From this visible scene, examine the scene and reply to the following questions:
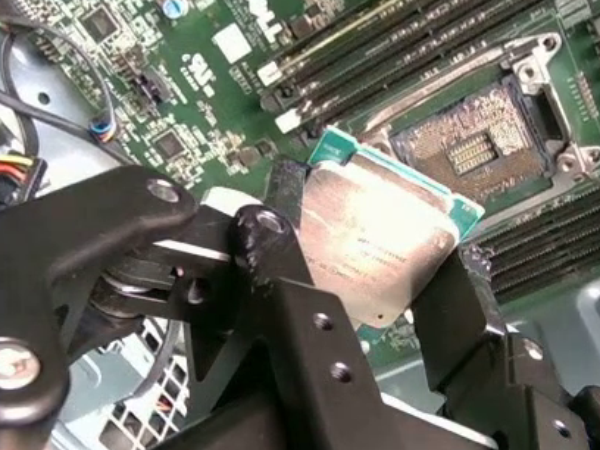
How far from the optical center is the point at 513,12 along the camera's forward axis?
23.5 centimetres

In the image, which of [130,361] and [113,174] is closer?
[113,174]

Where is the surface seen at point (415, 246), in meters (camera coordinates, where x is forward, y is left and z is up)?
(0.145, -0.029, -0.005)

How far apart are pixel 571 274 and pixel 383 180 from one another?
0.184 m

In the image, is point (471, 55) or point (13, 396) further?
point (471, 55)

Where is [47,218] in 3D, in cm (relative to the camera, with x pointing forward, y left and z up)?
(8.9, 3.7, 0.1)

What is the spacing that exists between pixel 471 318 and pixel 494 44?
0.155 meters

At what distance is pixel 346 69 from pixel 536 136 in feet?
0.290

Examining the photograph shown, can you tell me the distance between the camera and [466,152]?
26.3cm

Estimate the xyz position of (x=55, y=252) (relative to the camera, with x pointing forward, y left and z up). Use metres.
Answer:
(0.083, 0.034, -0.004)

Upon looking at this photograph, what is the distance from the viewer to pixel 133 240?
3.82 inches

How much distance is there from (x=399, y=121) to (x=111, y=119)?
0.127m

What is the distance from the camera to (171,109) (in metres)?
0.274

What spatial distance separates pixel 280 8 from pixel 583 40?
126mm

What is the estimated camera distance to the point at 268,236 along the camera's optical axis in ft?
0.377

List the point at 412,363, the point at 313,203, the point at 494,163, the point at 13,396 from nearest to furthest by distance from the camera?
the point at 13,396, the point at 313,203, the point at 494,163, the point at 412,363

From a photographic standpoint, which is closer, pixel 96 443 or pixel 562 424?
pixel 562 424

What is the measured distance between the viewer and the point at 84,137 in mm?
273

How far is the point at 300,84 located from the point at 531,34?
98mm

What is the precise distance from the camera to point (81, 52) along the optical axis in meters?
0.266

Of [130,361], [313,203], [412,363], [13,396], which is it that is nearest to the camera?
[13,396]

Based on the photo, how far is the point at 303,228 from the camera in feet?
0.461

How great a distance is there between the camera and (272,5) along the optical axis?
248mm
